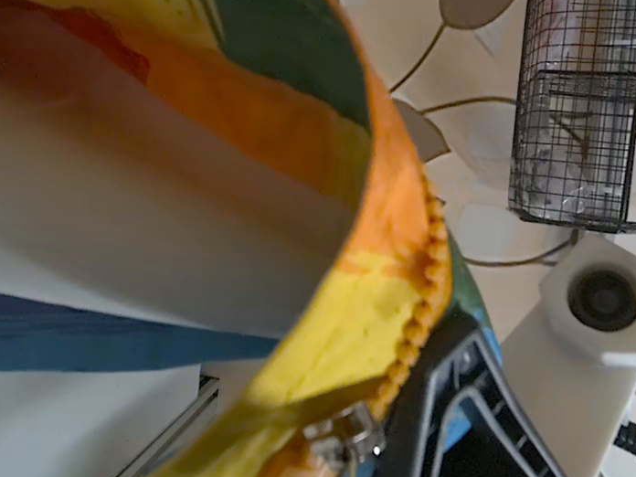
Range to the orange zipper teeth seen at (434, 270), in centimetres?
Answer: 10.3 cm
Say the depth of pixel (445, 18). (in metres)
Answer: 0.653 m
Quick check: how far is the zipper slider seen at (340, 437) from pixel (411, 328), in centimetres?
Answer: 2.1 cm
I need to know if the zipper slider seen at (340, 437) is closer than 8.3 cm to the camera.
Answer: no
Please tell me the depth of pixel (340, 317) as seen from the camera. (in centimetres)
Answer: 9.2 cm
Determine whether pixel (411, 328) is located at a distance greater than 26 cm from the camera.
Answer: no
